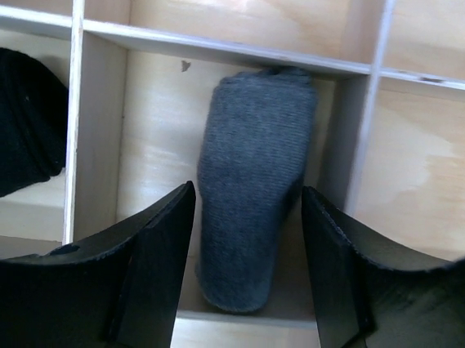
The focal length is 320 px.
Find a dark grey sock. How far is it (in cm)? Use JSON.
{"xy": [260, 119], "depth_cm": 12.0}
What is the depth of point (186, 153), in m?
0.165
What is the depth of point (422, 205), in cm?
18.0
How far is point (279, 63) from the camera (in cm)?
12.8
